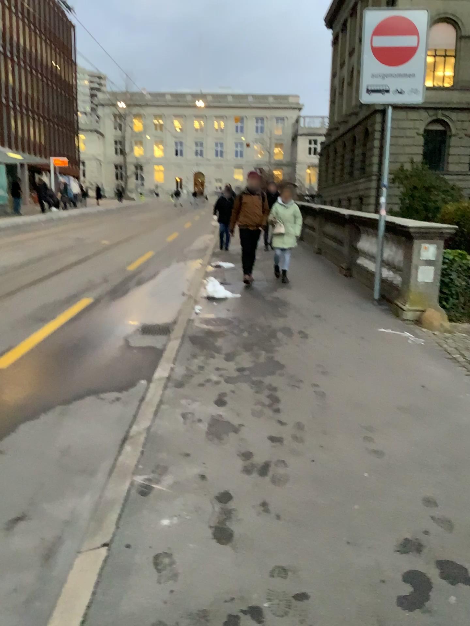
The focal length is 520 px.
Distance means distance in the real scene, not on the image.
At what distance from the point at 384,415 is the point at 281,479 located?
3.53 feet

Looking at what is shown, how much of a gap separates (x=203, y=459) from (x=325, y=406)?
42.8 inches

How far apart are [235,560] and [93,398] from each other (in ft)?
7.27

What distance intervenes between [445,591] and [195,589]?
95 cm

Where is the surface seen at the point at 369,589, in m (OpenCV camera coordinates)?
(0.52, 1.08, 1.99)

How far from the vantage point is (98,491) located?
277 cm

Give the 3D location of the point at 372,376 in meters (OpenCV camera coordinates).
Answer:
(1.11, 0.57, 4.20)

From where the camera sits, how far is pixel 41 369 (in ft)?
15.1

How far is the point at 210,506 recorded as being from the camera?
2.52 meters

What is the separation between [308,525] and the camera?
93.0 inches

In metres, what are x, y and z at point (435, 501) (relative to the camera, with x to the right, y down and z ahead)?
(0.98, 0.94, 2.52)

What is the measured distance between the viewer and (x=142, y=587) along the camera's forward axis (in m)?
2.02

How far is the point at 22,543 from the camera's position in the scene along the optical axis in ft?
7.91

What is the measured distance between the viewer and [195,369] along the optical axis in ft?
14.6

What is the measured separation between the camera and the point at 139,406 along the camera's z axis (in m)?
3.87

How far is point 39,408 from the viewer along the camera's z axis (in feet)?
12.7

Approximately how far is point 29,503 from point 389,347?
137 inches
